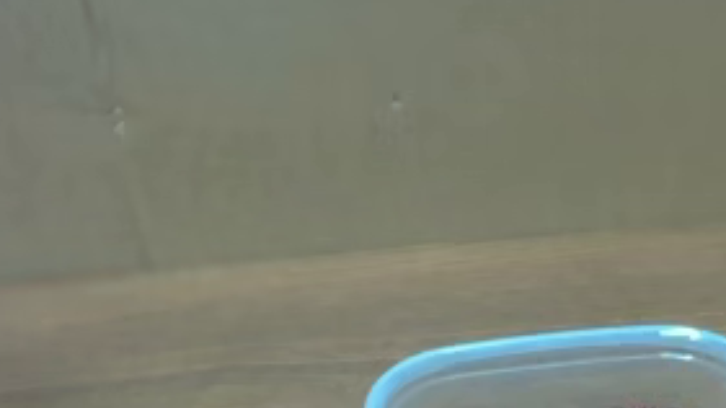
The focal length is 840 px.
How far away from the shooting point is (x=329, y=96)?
59.3 cm

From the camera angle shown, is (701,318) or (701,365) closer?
(701,365)

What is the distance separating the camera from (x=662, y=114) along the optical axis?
1.926 ft

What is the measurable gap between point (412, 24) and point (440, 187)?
0.386ft

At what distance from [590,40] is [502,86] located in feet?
0.220

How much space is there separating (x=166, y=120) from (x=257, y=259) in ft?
0.392

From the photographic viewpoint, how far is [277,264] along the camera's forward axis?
2.068 ft

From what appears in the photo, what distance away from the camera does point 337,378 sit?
0.472 metres

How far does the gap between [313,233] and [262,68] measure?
125 mm

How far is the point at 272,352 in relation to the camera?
50.6 centimetres

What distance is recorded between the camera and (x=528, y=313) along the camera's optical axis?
51.3 centimetres

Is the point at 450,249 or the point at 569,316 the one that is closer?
the point at 569,316

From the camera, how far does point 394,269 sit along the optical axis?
0.598 m

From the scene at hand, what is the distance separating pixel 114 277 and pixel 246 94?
0.171m

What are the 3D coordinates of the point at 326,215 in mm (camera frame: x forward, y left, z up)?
(625, 25, -10)

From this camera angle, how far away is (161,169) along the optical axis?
0.617 meters

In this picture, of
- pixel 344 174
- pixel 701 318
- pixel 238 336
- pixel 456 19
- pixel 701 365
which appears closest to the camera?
pixel 701 365

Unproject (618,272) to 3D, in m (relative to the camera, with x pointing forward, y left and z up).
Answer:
(0.553, -0.174, -0.046)

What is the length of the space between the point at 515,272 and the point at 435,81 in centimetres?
14.3

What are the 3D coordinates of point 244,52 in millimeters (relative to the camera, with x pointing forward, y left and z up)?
(584, 78, 100)

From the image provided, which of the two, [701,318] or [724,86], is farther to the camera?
[724,86]

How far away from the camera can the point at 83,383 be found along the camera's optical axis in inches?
19.65

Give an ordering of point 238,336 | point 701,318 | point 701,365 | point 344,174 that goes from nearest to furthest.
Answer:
point 701,365 < point 701,318 < point 238,336 < point 344,174
